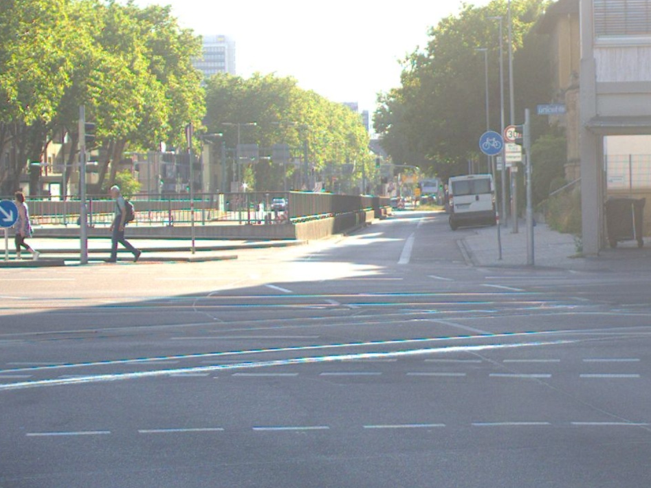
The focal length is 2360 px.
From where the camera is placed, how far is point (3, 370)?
20.2 metres

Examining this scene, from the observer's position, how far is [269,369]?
65.5 ft

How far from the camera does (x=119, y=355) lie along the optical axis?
2188 cm

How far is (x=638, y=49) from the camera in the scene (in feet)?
180

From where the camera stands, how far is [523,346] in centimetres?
2244

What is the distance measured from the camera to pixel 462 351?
21507 mm

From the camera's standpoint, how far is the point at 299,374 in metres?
19.1

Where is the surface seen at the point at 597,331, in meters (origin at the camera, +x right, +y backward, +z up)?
(2.87, -24.79, -0.92)

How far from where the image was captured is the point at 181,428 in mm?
15068

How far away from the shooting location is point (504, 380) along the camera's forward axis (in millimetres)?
18568
